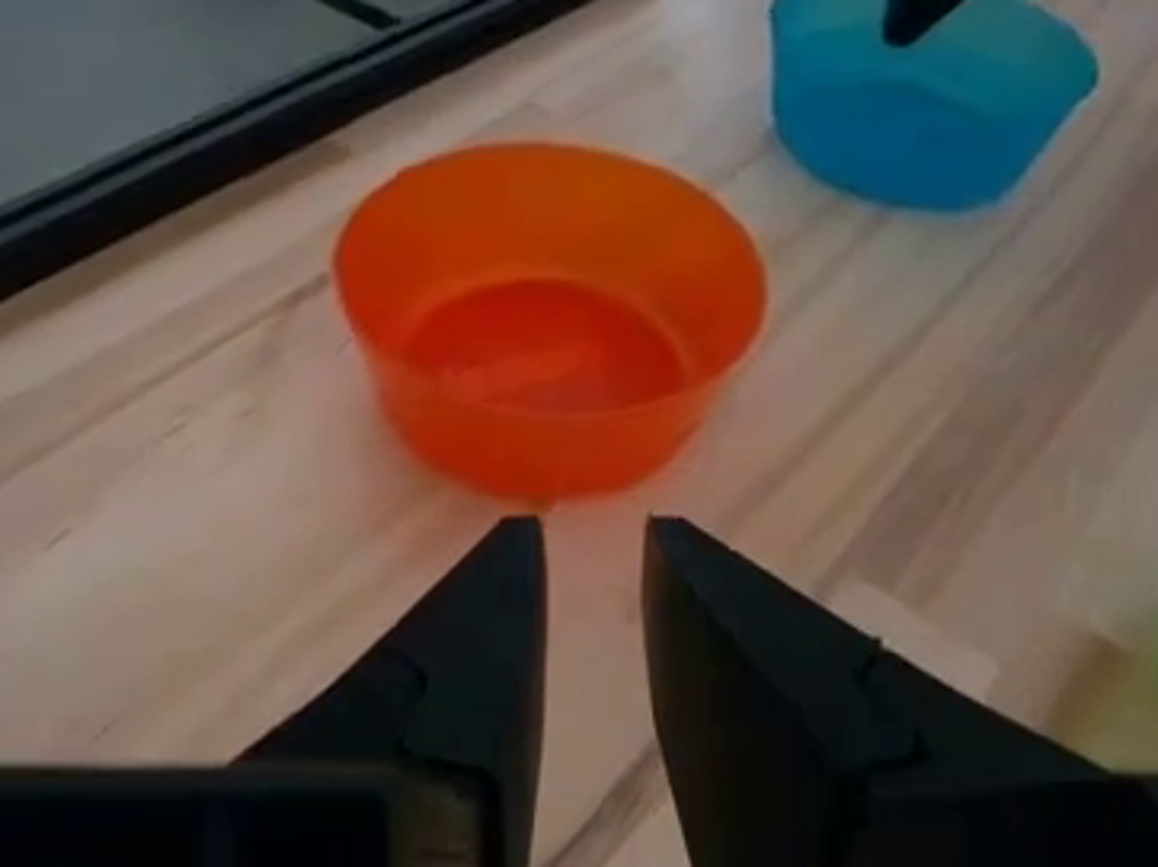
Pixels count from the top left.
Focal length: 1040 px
Prompt: Would you mind estimating how wide the orange bowl @ column 551, row 292 is, in millimetres?
Response: Roughly 117 mm.

Prompt: How far from the camera would you say the blue bowl @ column 922, row 123 is, in millimetres?
Response: Roughly 393 mm.

Prompt: Can you tell how far the orange bowl @ column 551, row 292 is from the camera, in millimetres?
Response: Roughly 342 mm.

